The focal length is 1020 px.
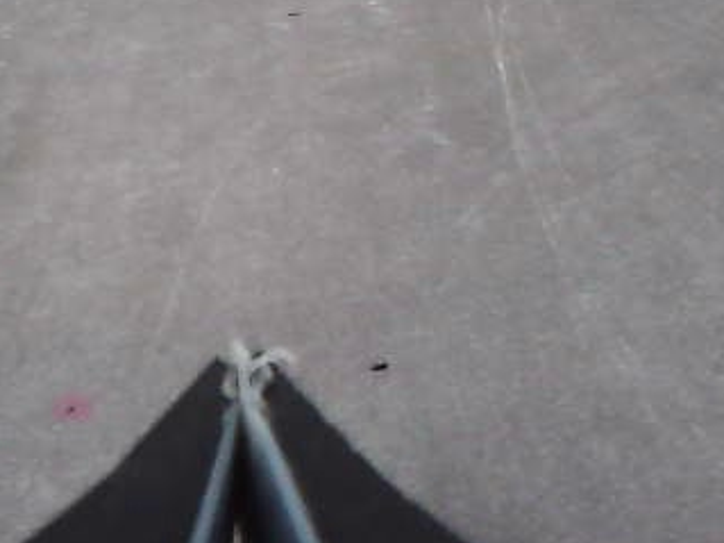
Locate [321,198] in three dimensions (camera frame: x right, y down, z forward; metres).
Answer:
(-0.014, -0.026, 0.365)

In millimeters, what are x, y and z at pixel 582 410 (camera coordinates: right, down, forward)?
(58, 36, 285)

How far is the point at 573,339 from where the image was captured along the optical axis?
0.305 meters

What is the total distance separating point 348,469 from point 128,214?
279 millimetres

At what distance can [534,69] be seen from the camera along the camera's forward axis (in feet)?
1.405

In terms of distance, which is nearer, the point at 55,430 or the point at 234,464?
the point at 234,464

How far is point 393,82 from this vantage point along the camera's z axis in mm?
427

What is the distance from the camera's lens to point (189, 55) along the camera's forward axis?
18.11 inches

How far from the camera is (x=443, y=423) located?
0.283 m

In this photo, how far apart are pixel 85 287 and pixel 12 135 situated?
115mm

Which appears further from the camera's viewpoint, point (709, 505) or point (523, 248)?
point (523, 248)

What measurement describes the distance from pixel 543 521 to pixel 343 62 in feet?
0.804

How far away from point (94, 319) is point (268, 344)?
0.059 metres

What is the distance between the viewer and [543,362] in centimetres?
29.9

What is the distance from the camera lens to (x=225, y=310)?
32.1cm

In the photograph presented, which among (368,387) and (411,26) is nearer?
(368,387)

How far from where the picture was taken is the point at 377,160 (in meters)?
0.383

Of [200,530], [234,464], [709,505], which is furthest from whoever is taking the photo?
[709,505]

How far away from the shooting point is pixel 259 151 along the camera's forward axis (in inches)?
15.48

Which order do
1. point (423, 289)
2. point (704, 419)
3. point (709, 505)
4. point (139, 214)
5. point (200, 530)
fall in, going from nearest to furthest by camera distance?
1. point (200, 530)
2. point (709, 505)
3. point (704, 419)
4. point (423, 289)
5. point (139, 214)

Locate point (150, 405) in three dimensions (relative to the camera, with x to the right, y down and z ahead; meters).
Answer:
(-0.060, 0.038, 0.292)

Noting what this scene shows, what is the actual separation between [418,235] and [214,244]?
0.069 metres
